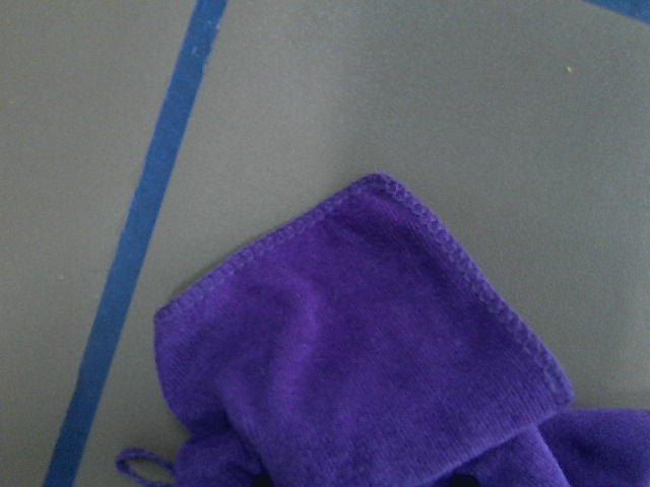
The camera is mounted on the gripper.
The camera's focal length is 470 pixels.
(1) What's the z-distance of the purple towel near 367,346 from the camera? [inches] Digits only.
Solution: 6.0
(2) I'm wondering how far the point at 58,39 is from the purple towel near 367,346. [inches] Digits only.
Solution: 5.8
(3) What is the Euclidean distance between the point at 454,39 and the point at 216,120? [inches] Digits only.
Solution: 3.4
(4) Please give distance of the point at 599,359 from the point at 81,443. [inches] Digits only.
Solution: 7.3
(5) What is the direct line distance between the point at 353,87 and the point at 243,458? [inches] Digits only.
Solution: 4.9
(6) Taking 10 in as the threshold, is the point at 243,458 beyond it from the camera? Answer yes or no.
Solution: No.
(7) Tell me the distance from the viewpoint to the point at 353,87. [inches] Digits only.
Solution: 6.4
